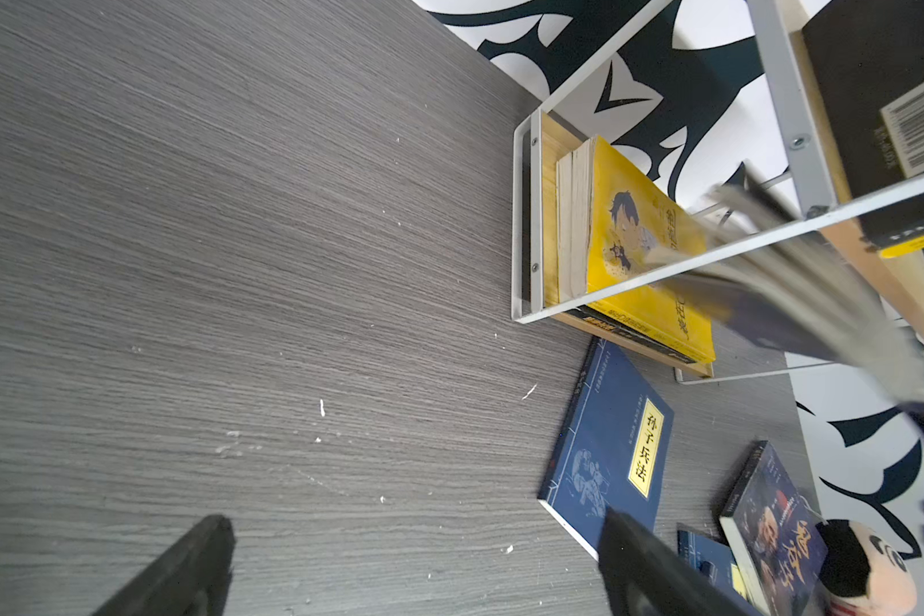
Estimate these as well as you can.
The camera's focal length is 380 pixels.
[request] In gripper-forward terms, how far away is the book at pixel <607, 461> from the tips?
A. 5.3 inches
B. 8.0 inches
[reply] B.
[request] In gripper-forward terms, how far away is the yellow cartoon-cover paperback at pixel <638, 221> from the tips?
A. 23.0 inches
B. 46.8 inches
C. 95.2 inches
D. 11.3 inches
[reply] D.
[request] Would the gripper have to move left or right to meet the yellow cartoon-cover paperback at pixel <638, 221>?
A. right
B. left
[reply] A.
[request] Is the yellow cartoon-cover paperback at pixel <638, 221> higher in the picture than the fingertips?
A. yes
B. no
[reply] A.
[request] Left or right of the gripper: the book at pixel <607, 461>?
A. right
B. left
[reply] A.
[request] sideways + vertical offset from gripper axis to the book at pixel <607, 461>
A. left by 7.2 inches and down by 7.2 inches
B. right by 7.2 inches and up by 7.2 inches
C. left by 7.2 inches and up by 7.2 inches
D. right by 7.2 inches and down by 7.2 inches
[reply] D.
